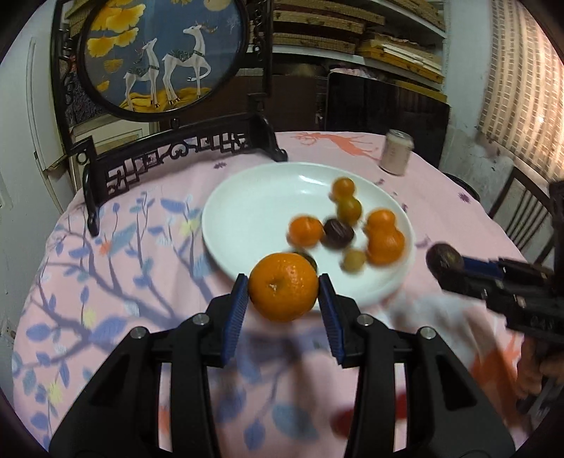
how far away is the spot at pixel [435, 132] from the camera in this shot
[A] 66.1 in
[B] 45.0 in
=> [B] 45.0 in
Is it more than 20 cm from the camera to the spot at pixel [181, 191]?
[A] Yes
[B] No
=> [A] Yes
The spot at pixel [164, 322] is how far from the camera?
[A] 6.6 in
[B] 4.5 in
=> [A] 6.6 in
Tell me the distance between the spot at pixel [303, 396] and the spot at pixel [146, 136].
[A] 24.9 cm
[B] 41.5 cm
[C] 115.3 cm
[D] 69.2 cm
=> [B] 41.5 cm
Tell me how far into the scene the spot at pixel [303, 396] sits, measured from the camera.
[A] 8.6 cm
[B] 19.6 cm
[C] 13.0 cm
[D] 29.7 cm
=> [C] 13.0 cm
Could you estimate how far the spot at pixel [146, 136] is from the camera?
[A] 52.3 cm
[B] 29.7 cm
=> [B] 29.7 cm
